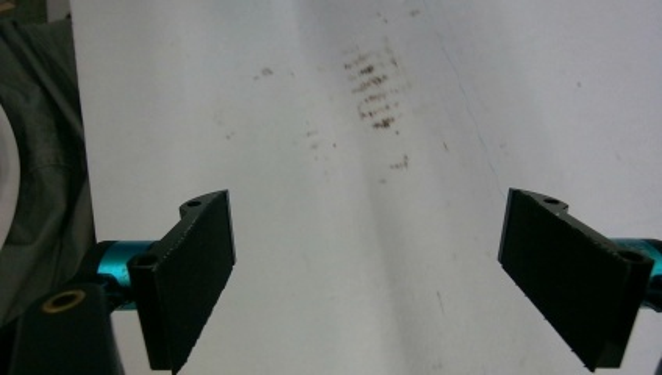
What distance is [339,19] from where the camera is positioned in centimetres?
27.5

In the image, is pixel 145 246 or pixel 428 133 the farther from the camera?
pixel 428 133

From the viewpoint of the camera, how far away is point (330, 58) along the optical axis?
0.882 feet

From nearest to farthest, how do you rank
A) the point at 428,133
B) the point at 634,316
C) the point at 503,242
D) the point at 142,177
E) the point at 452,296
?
the point at 634,316 < the point at 503,242 < the point at 452,296 < the point at 428,133 < the point at 142,177

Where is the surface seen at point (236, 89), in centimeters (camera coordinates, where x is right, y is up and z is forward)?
(-7.5, 8.0, 27.4)

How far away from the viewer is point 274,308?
23.8 cm

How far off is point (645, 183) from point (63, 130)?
19.02 inches

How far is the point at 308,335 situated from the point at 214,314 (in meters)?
0.069

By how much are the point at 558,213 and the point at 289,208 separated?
18.9cm

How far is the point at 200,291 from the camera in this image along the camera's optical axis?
3.17 inches

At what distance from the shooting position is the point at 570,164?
0.232 meters

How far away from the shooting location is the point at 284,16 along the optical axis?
0.281m

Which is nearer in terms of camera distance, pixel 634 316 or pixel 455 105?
pixel 634 316

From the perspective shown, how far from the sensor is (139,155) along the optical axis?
0.273m

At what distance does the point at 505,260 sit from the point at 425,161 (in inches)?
5.92

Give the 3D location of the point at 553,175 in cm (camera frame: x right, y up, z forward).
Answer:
(15.4, 0.9, 23.2)

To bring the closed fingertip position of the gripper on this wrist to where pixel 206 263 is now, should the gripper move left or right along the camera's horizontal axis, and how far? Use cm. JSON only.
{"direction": "left", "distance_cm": 4.0}

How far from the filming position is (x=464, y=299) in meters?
0.224

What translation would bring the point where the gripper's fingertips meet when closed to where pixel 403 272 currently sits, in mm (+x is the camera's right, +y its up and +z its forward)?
(42, -50, 119)

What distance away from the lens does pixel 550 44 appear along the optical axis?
0.250 meters

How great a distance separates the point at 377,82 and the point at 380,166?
0.067 meters

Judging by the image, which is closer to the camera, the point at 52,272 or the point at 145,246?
the point at 145,246

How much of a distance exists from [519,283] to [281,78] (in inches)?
9.03

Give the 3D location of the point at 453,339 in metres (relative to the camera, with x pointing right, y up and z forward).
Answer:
(0.081, -0.099, 0.220)

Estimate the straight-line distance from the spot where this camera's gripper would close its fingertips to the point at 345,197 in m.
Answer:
0.134

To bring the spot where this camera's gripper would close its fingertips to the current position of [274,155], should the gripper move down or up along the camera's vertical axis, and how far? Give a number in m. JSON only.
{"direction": "up", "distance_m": 0.033}

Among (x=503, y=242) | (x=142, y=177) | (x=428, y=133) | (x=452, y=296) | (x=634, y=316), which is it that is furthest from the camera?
(x=142, y=177)
